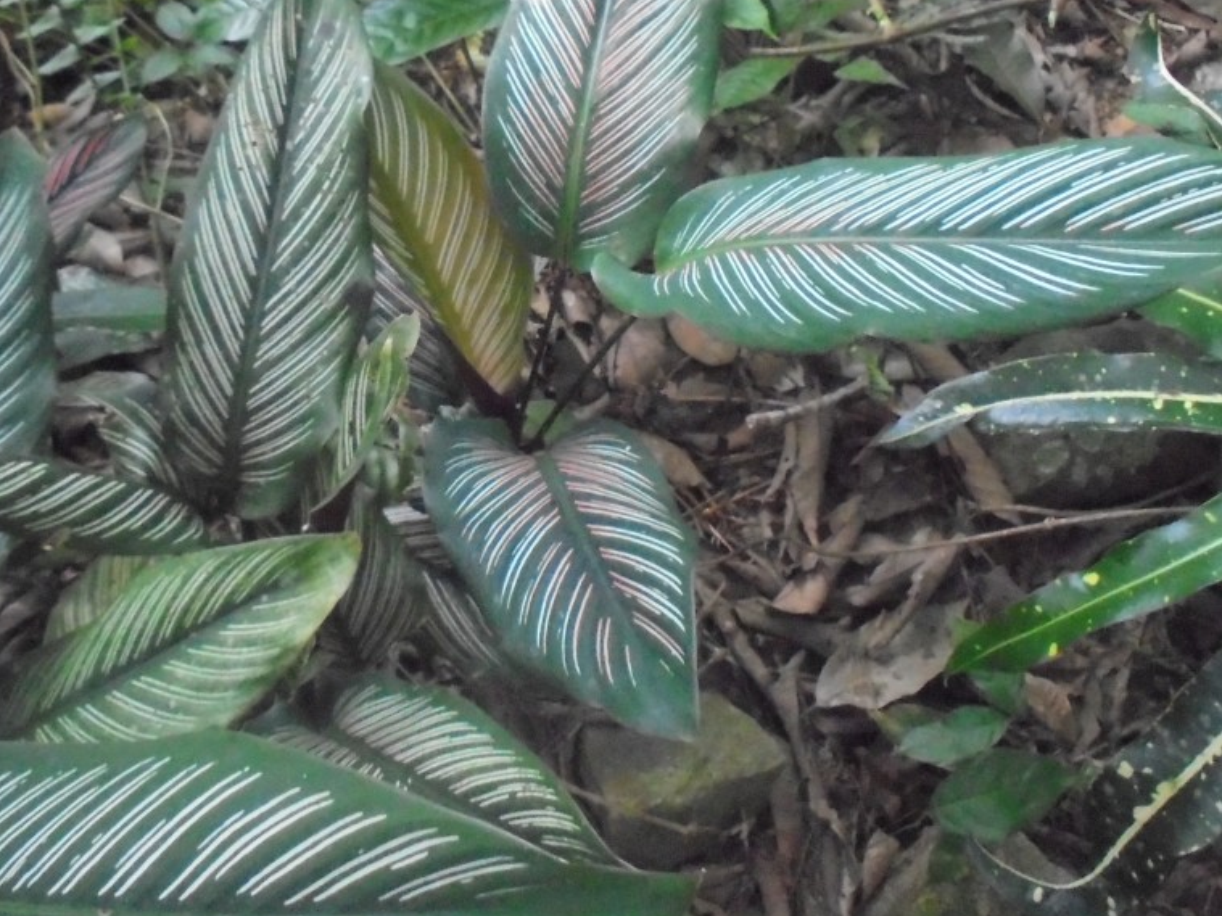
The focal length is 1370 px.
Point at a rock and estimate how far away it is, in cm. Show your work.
Location: (680, 783)
Opposite edges: (596, 812), (784, 749)
Size in the image = sqrt((784 - 596)^2 + (812 - 749)^2) = 198 px
Actual size ≈ 8.1 cm
Depth = focal length * actual size / size in the image = 1370 * 8.1 / 198 = 56.0 cm
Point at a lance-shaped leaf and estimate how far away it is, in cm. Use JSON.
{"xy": [979, 239], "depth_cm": 41.1}
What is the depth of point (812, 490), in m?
0.659
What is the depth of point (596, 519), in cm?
45.7
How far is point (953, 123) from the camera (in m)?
0.770
